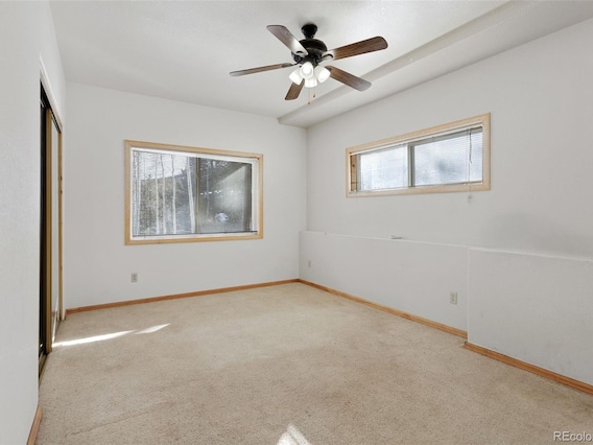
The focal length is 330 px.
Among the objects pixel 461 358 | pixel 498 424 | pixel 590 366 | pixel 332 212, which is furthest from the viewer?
pixel 332 212

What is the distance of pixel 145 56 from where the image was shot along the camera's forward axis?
319cm

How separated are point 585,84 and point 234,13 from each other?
2719 mm

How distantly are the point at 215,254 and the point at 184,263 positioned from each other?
0.47 m

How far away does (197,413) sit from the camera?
194 centimetres

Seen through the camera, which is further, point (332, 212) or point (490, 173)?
point (332, 212)

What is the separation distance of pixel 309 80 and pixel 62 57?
2.50 metres

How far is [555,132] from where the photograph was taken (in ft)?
8.87

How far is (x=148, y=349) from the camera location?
111 inches

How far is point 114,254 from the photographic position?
4052mm

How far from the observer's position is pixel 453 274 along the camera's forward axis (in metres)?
3.32

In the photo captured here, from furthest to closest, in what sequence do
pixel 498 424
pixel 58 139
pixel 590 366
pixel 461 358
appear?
pixel 58 139
pixel 461 358
pixel 590 366
pixel 498 424

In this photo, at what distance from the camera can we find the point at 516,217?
295cm

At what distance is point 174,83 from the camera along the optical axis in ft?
12.6

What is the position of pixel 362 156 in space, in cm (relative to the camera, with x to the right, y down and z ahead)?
(94, -94, 470)

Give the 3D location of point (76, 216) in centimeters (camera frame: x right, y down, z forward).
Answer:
(-260, -7, 381)

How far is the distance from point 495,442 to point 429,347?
122 cm

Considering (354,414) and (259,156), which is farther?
(259,156)

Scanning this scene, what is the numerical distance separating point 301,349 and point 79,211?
304 cm

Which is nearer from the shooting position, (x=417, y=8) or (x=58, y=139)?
(x=417, y=8)

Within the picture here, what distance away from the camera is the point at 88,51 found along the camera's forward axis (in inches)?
121

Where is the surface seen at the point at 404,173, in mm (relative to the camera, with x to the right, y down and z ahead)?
(1330, -600, 4095)

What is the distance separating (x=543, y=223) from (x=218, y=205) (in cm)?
393
